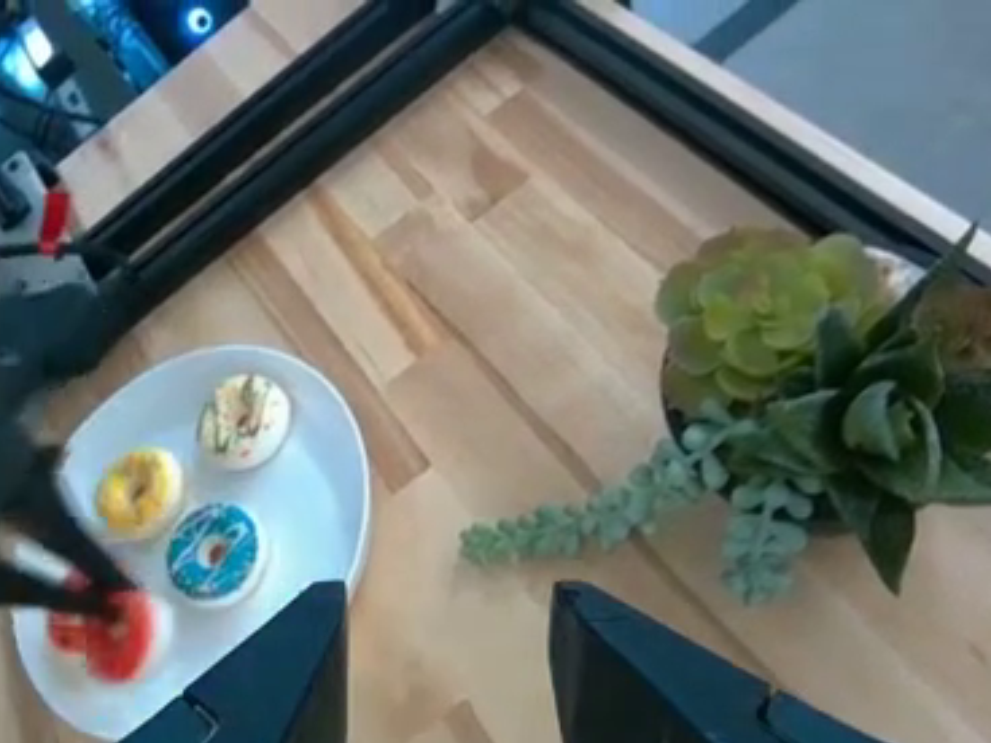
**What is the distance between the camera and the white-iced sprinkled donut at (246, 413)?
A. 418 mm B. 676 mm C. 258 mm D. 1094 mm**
A

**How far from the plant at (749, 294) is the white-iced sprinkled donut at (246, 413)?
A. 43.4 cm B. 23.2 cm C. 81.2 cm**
B

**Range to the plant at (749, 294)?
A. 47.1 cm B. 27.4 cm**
B

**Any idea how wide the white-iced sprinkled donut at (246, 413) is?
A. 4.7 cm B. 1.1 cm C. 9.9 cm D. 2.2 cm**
A

